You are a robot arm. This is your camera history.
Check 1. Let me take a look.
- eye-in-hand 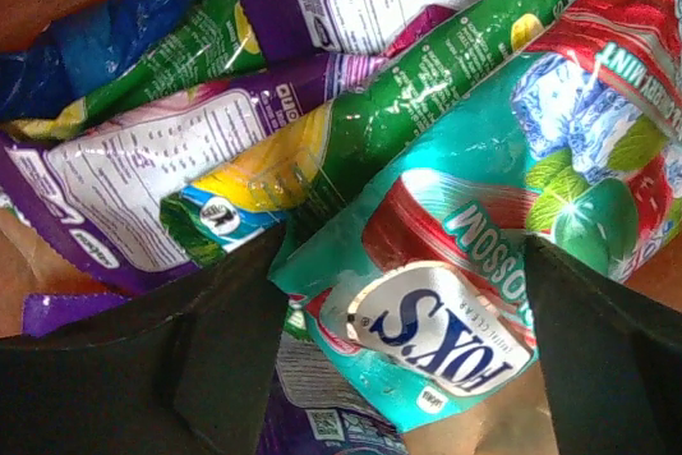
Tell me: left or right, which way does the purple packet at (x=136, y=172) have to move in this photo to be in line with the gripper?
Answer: Right.
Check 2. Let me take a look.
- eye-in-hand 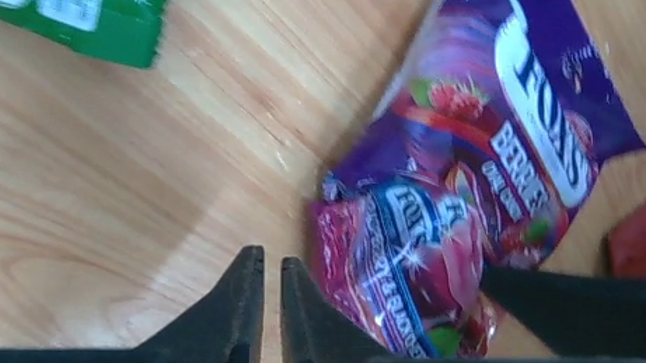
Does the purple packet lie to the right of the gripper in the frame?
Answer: Yes.
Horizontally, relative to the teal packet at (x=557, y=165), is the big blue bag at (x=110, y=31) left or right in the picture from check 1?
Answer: Left.
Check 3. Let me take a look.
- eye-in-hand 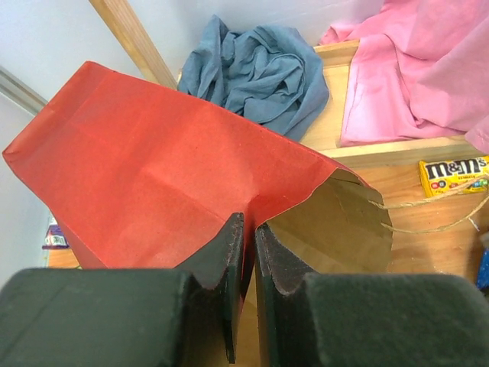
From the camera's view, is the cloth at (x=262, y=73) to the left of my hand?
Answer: No.
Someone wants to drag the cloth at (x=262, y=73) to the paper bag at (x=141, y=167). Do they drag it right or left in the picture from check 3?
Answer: Left.
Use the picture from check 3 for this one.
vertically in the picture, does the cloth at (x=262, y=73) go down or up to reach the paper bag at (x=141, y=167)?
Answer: Down.
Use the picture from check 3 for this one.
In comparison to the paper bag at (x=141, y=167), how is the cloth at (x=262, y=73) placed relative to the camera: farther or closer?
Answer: Farther.
